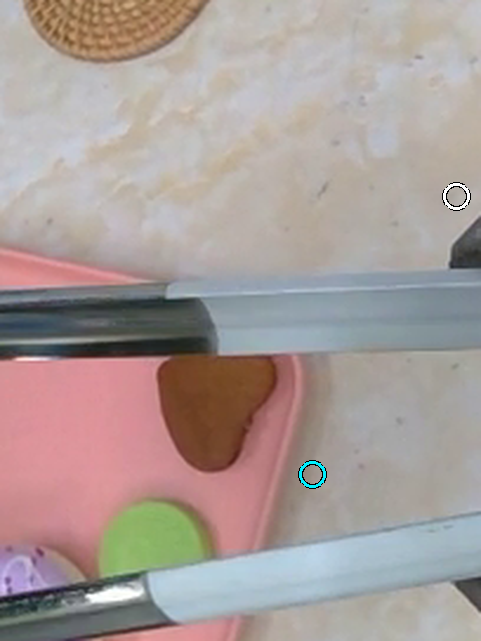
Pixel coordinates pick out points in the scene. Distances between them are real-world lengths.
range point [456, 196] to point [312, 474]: 11.9 centimetres
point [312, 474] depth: 38.2 centimetres
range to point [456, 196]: 38.7 centimetres
